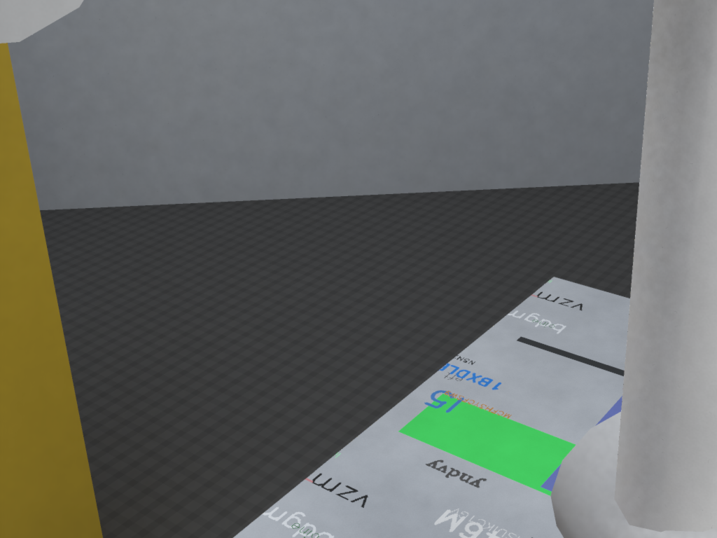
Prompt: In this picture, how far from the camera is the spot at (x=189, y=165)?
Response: About 310.0 cm from the camera.

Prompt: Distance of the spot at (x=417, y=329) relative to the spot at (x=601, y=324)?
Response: approx 153.5 cm

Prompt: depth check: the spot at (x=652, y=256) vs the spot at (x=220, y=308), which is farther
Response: Farther: the spot at (x=220, y=308)

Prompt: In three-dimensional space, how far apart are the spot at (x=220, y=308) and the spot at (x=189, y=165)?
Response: 73.8 cm

